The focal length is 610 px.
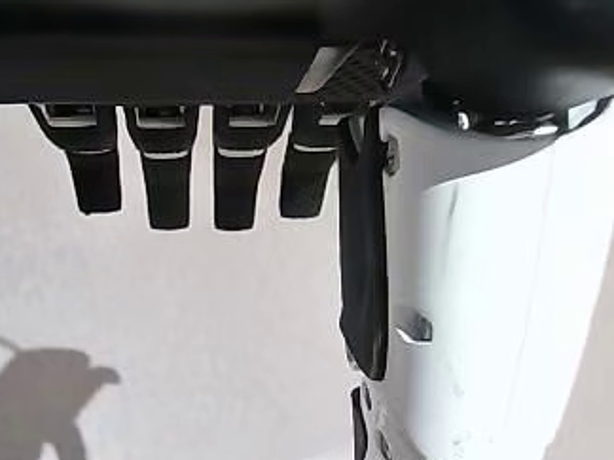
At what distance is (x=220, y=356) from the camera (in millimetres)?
667

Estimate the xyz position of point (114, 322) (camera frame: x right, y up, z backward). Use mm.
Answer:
(-207, -99, -630)

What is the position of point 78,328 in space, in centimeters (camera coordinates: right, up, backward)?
(-24.1, -10.3, -61.0)

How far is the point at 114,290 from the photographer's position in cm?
64.5

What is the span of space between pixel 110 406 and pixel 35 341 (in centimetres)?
10.2

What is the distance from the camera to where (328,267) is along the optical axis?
30.57 inches

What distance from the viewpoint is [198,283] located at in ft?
2.270

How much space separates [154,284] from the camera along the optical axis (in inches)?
26.30

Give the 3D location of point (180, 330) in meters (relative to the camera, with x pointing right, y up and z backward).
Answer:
(-0.141, -0.111, -0.660)

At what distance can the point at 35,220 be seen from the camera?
0.637m

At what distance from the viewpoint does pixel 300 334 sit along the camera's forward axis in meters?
0.721

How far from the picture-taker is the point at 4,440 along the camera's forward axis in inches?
21.05

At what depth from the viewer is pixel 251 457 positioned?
25.00 inches
